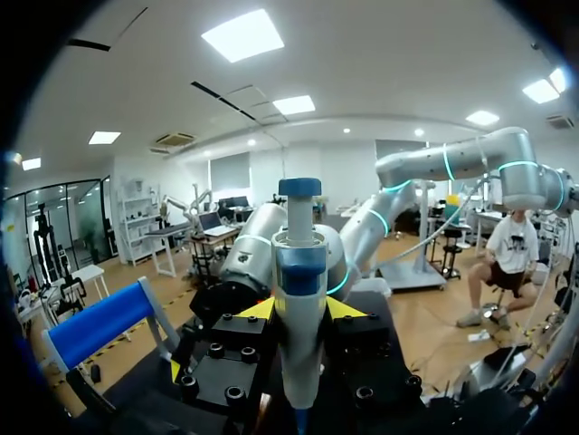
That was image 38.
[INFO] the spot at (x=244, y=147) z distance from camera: 484 cm
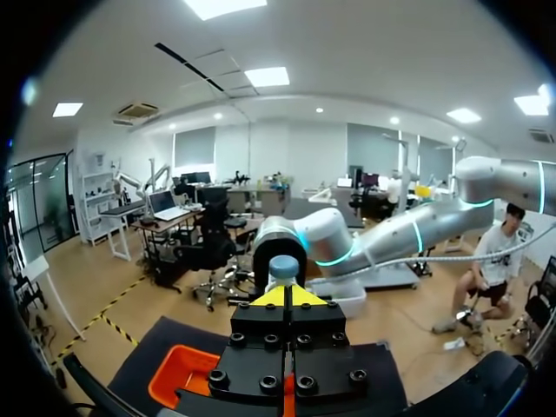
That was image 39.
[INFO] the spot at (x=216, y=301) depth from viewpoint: 155 cm
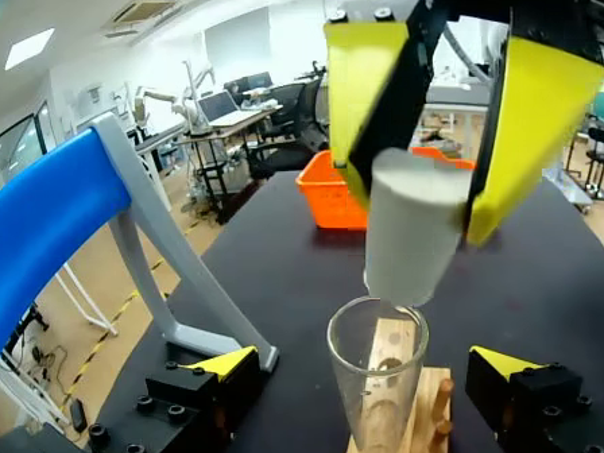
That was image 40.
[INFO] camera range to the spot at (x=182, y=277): 22 cm
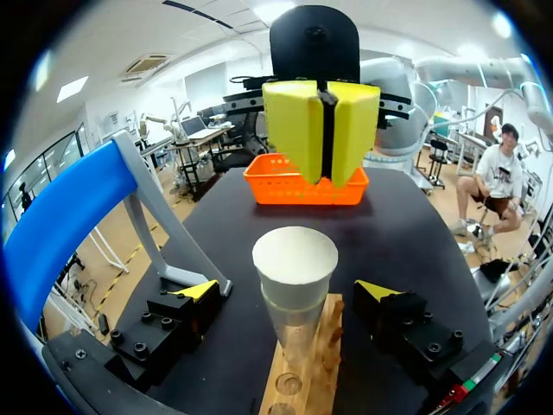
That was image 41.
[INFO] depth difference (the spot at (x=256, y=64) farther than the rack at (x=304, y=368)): 357 cm
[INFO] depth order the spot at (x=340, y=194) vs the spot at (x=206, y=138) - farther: the spot at (x=206, y=138)
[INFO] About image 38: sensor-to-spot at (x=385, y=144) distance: 466 cm
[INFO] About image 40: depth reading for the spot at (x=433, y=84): 216 cm
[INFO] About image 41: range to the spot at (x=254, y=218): 43 cm
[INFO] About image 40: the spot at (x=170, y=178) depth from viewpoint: 393 cm
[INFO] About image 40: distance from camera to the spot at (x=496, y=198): 6 cm
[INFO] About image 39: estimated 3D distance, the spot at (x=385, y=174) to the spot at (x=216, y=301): 505 cm
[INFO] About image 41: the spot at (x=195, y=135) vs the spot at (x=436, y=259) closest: the spot at (x=436, y=259)
